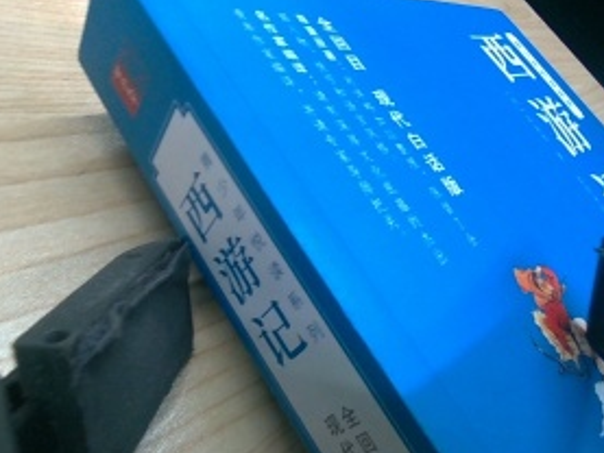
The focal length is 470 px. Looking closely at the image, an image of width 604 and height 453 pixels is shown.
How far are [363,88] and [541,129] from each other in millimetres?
75

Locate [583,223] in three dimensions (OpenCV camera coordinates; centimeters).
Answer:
(7.7, -0.1, 12.2)

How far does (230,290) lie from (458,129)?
7.3cm

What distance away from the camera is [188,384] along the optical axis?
9.7cm

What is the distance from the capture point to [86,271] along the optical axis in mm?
100

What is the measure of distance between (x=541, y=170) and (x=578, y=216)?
0.053 ft

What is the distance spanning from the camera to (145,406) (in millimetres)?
72

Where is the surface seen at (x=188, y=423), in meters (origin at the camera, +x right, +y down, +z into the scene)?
(-0.022, 0.038, 0.092)

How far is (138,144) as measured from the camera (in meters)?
0.09

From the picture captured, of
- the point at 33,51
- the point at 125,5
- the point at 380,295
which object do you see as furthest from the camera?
the point at 33,51

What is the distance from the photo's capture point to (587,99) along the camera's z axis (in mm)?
373

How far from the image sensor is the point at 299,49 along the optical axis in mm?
103

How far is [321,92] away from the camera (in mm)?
98

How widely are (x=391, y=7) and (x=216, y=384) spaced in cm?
11.6

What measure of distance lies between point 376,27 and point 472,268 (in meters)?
0.08

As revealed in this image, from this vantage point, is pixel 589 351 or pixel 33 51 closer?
pixel 589 351

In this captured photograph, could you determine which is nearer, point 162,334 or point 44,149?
point 162,334

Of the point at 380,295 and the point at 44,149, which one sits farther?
the point at 44,149

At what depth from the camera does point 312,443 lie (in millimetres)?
75

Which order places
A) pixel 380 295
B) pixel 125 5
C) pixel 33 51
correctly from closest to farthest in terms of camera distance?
pixel 380 295
pixel 125 5
pixel 33 51

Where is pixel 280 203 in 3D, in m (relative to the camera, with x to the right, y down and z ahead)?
(-0.003, -0.004, 0.076)

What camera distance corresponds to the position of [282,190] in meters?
0.08

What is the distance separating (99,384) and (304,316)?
1.18 inches
